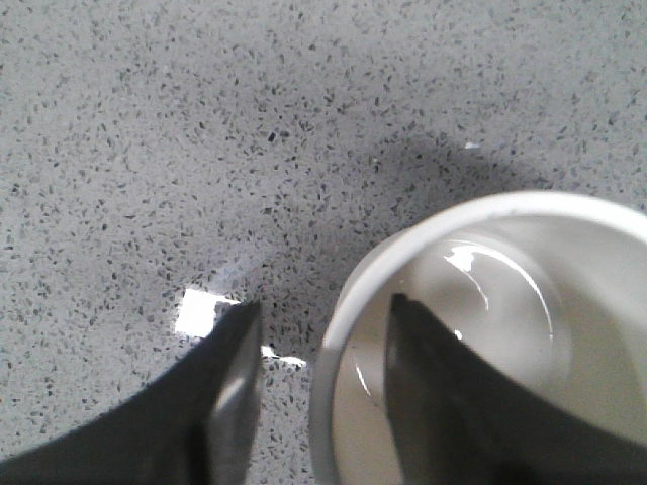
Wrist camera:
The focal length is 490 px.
Which one is closer to the lens, the white mug at (505, 214) or the surface at (142, 466), in this image?
Answer:
surface at (142, 466)
I want the depth gap: how far behind the surface at (456, 223) is the surface at (183, 173) (millimeters)?
Answer:
89
Let me know whether the surface at (104, 24) is farther from the camera than 90 mm. (yes/no)
Answer:
yes
